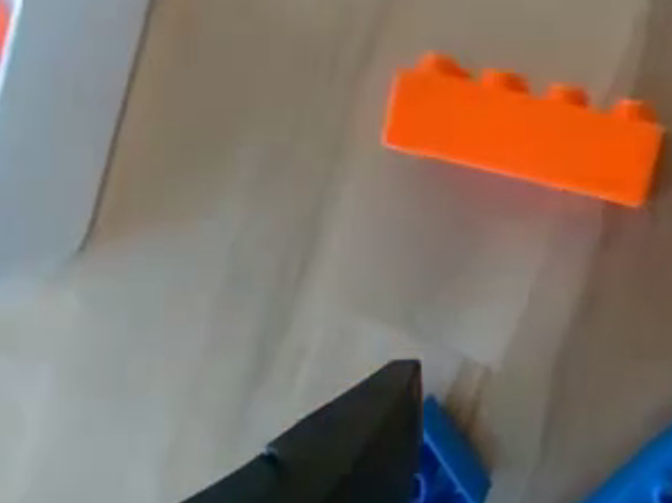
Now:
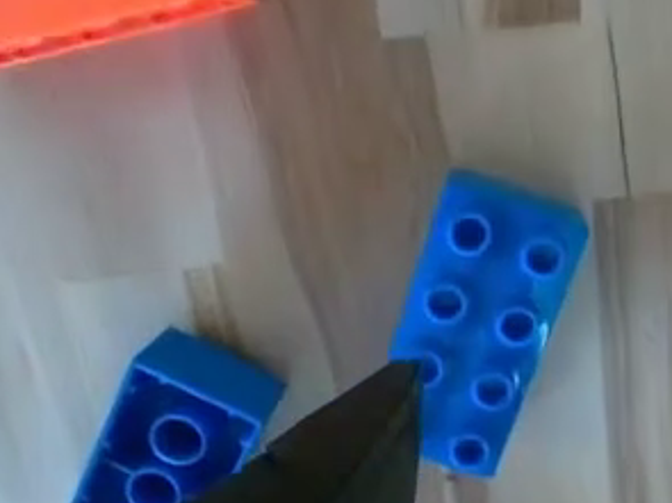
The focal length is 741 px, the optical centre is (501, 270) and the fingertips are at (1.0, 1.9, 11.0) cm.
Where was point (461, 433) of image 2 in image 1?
out of view
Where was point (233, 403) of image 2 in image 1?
[461, 481]
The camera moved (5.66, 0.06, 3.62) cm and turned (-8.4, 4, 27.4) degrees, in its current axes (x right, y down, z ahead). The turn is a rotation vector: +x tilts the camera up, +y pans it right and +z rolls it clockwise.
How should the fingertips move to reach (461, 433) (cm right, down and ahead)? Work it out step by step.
Same point in image 1: out of view, so can't triangulate
Depth ≈ 16.6 cm
Right of the camera = (x − centre x) × depth / focal length = (461 − 501) × 16.6 / 741 = -0.9 cm
Down from the camera = (y − centre y) × depth / focal length = (433 − 270) × 16.6 / 741 = 3.7 cm
From the fingertips = (right, down, depth) − fingertips = (-0.9, 3.7, 16.6) − (1.0, 1.9, 11.0) = (-1.9, 1.8, 5.6) cm
If I closed now, would that point be between the fingertips? no
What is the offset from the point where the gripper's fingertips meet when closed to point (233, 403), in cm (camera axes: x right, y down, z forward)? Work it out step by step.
Same point in image 1: (461, 481)
Lens distortion: small
With the camera's turn undone = (461, 481) rotated by (8.4, -4, -27.4) degrees = (487, 378)
Shift in x = 487 − 233 = 254 px
Pixels from centre = 487 − 501 = -14 px
Depth = (focal length × move right − pixels from centre × move ahead) / shift = (741 × 5.66 − (-14) × 3.62) / 254 = (4194.06 − (-50.68)) / 254 = 4244.74 / 254 = 16.7 cm
Right of the camera = (x − centre x) × depth / focal length = (233 − 501) × 16.7 / 741 = -6.0 cm
Down from the camera = (y − centre y) × depth / focal length = (403 − 270) × 16.7 / 741 = 3.0 cm
From the fingertips = (right, down, depth) − fingertips = (-6.0, 3.0, 16.7) − (1.0, 1.9, 11.0) = (-7.0, 1.1, 5.7) cm
If I closed now, would that point be between the fingertips? no
